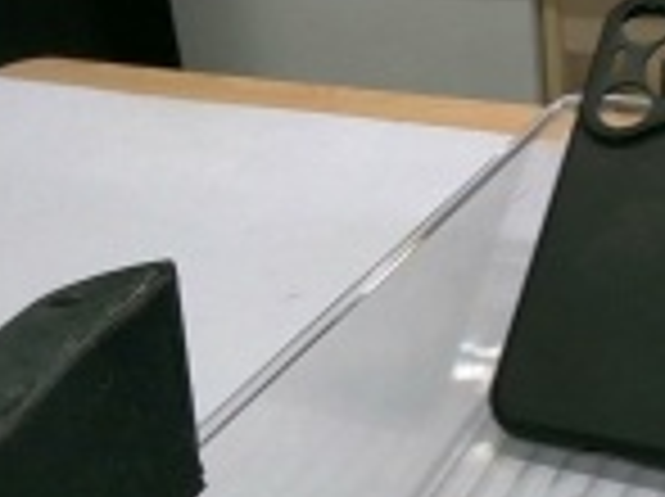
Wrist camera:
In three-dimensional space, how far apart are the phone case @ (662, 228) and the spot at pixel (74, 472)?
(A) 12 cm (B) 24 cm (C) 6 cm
B

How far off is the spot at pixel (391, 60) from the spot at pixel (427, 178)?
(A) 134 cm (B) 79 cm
A

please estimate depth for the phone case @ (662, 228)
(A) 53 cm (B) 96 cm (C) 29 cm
C

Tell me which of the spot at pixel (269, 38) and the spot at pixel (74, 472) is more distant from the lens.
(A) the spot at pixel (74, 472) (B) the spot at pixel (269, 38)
B

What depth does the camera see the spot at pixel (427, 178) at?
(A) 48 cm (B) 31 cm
A

